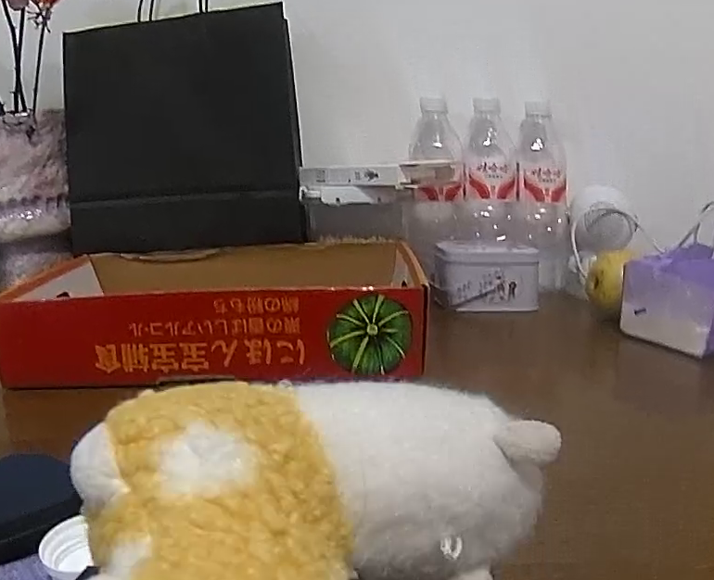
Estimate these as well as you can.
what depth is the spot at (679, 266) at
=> 58.4 centimeters
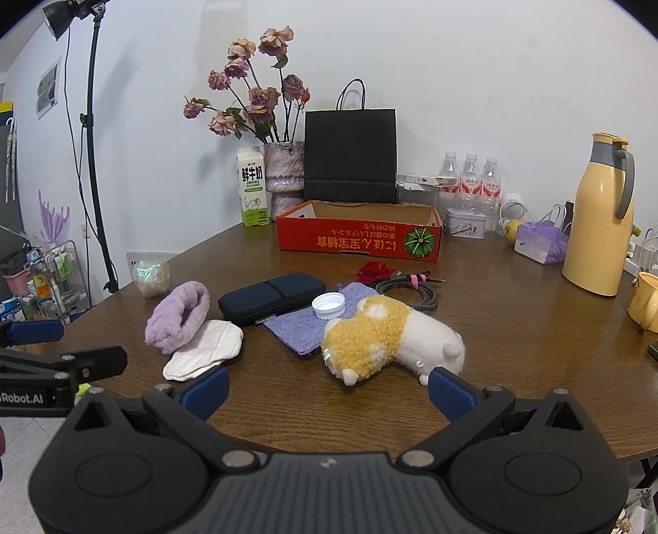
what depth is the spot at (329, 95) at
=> 83.6 centimeters
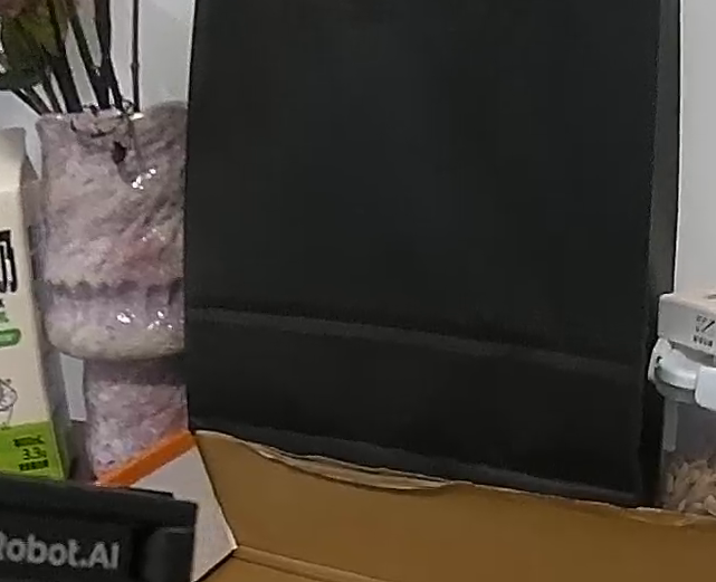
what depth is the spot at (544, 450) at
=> 37.3 centimeters
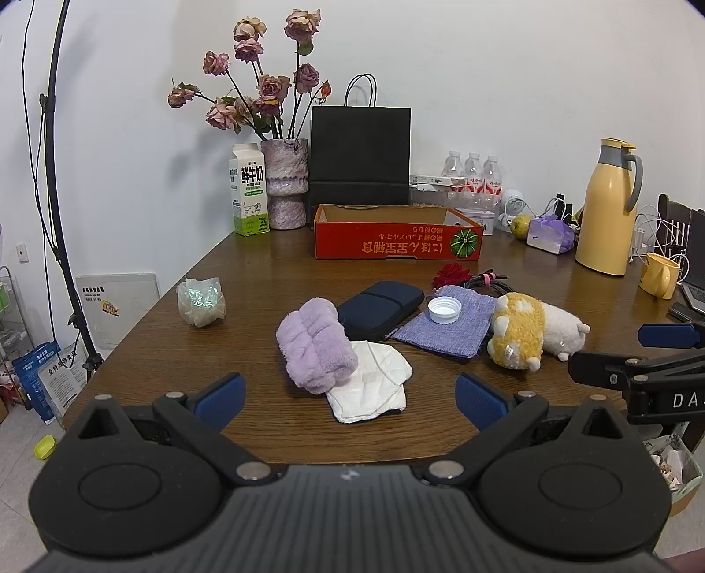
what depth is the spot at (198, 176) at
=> 87.8 centimeters
